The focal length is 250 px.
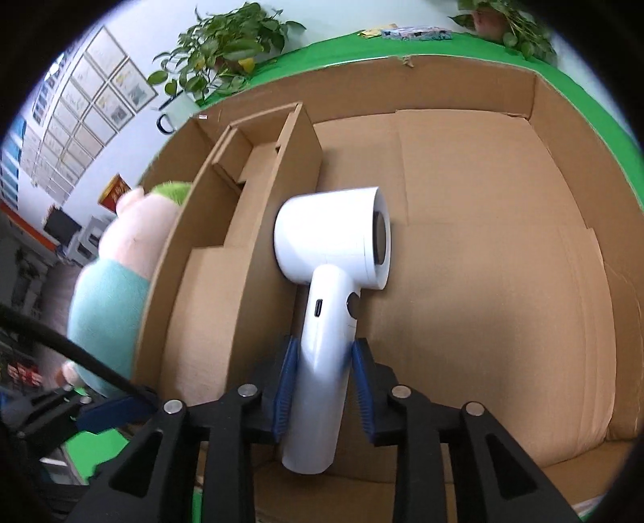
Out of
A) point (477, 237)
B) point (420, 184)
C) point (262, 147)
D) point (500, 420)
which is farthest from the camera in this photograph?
point (262, 147)

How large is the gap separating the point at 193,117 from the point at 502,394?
1.444 ft

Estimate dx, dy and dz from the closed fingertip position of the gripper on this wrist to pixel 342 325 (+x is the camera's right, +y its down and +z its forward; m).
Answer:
(0.007, -0.015, -0.016)

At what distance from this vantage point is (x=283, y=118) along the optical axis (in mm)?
184

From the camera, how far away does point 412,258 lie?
15.7cm

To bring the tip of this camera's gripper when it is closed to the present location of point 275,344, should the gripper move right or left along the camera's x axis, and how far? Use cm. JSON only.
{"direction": "left", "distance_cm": 2.9}

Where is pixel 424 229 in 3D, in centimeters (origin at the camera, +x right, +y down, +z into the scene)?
(6.9, -3.4, 16.3)

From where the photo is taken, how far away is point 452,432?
2.43 inches

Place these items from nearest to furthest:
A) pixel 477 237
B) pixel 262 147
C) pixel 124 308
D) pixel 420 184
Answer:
pixel 124 308 → pixel 477 237 → pixel 420 184 → pixel 262 147

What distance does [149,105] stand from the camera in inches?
32.65

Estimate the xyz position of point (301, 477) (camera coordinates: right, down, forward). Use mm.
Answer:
(-14, 114, 109)

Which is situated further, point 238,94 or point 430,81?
point 238,94

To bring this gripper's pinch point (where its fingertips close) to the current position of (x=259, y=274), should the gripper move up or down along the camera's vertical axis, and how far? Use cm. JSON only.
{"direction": "up", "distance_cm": 3.8}

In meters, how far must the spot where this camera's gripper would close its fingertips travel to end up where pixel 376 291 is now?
0.050

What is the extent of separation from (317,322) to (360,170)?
15.2cm

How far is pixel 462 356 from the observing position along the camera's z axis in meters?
0.122

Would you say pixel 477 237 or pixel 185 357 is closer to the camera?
pixel 185 357

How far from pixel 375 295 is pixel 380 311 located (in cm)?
1.1

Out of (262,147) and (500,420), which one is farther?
(262,147)

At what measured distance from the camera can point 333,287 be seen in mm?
116

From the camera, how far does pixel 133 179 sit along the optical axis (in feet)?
4.393

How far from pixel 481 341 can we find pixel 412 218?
0.097m

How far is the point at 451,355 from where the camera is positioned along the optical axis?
125 millimetres

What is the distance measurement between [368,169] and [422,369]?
0.166 meters

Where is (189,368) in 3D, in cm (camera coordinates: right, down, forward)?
(-7.6, 5.0, 11.7)

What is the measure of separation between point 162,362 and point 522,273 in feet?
0.783

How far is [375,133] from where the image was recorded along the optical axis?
0.223m
